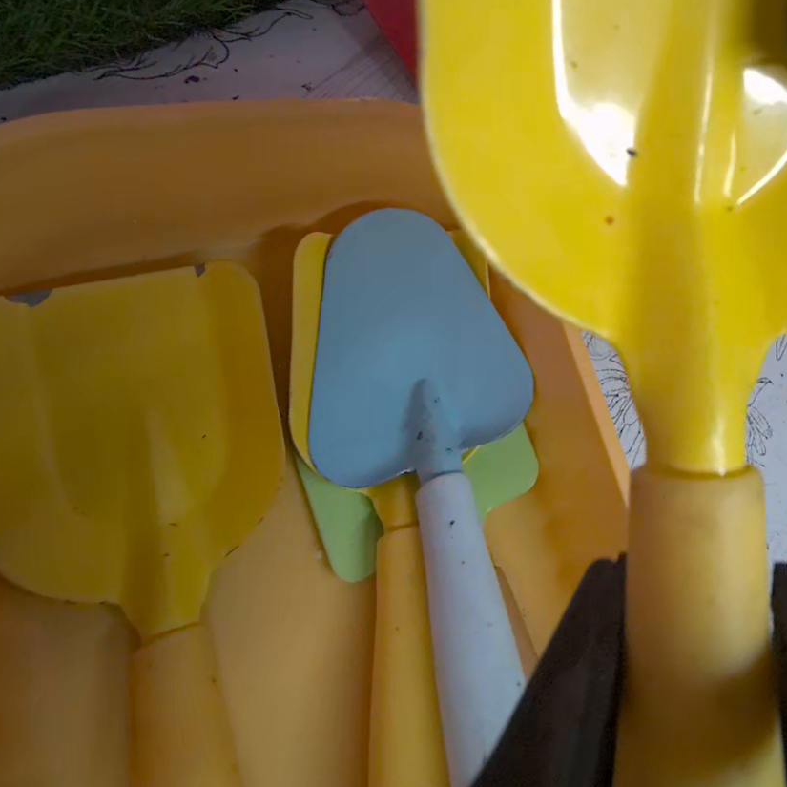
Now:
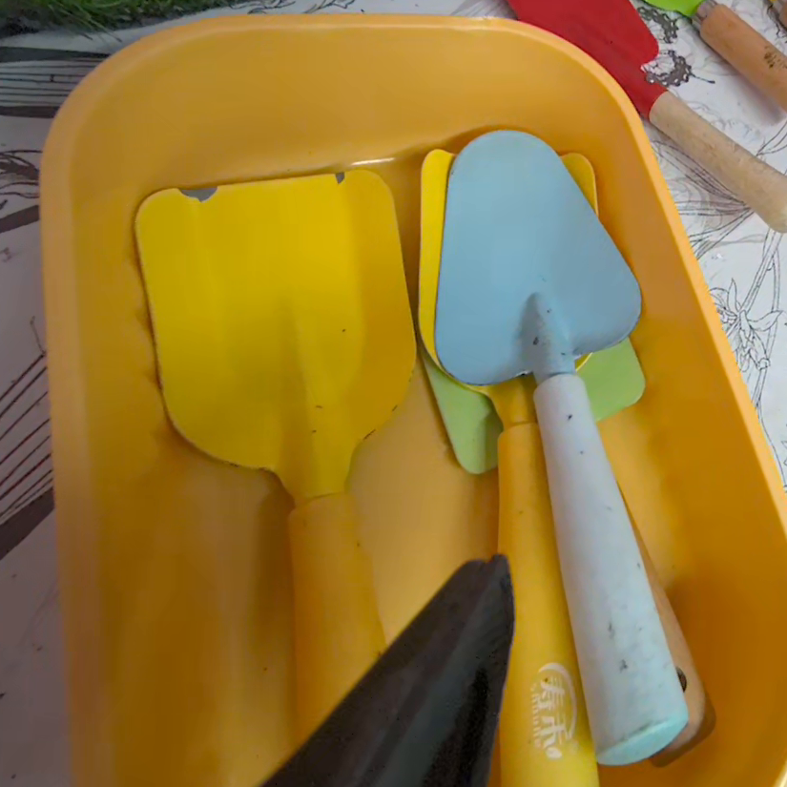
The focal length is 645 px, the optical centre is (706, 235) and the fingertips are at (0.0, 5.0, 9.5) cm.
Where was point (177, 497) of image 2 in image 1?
out of view
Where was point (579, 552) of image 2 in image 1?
[456, 676]
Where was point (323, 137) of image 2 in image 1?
[180, 224]
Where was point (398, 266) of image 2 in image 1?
[266, 363]
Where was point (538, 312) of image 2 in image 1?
[424, 402]
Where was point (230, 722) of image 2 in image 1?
out of view
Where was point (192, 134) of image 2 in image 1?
[18, 236]
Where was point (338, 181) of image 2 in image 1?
[196, 275]
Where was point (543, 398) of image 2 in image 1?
[425, 500]
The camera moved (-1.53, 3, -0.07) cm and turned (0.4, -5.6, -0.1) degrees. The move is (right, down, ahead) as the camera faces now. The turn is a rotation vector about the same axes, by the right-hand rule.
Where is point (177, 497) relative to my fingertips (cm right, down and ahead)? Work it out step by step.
In image 1: out of view, so can't triangulate
Estimated depth ≈ 17.8 cm
Right of the camera ≈ -14.6 cm
Down from the camera ≈ 6.8 cm
Offset = (right, down, depth) - fingertips = (-14.6, 6.8, 17.8) - (0.0, 5.0, 9.5) = (-14.6, 1.8, 8.3) cm
Between the fingers? no
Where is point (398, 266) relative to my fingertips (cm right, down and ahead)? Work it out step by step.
In image 1: (266, 363)
Lens distortion: small
Corrected for the turn = (266, 363) rotated by (-0.4, 5.6, 0.1) degrees = (352, 359)
Shift in y = 359 - 266 = 93 px
Pixels from centre = 359 - 235 = 124 px
Depth = (focal length × move down - pixels from centre × move ahead) / shift = (645 × 3 - 124 × (-0.07)) / 93 = (1935 - (-8.68)) / 93 = 1943.68 / 93 = 20.9 cm
Right of the camera = (x - centre x) × depth / focal length = (398 - 706) × 20.9 / 645 = -10.0 cm
Down from the camera = (y - centre y) × depth / focal length = (266 - 235) × 20.9 / 645 = 1.0 cm
Offset = (right, down, depth) - fingertips = (-10.0, 1.0, 20.9) - (0.0, 5.0, 9.5) = (-10.0, -4.0, 11.4) cm
Between the fingers? no
